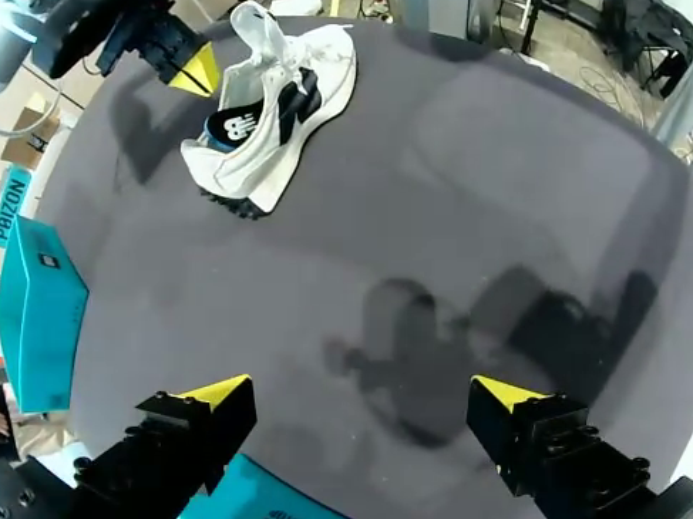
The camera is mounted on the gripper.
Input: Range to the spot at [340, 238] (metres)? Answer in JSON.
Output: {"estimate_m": 0.314}
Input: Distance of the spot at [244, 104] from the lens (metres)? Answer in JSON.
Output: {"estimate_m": 0.308}
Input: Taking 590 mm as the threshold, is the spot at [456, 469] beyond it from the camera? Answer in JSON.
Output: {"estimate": false}
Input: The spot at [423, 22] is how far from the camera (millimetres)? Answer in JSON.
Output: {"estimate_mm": 586}
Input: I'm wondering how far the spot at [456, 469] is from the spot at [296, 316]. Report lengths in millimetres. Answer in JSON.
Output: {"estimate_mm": 234}
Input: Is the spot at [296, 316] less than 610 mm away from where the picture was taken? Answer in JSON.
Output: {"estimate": true}
